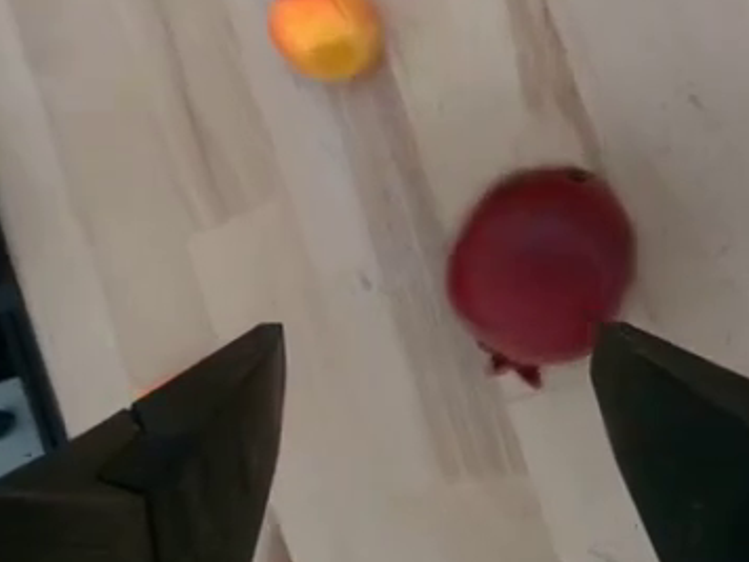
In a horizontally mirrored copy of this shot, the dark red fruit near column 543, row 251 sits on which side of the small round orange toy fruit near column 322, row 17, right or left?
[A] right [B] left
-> [B]
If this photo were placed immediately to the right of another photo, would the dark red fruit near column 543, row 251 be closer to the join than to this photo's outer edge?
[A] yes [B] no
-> [B]
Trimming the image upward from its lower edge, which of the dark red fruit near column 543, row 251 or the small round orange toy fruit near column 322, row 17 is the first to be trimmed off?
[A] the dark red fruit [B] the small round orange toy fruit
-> [A]
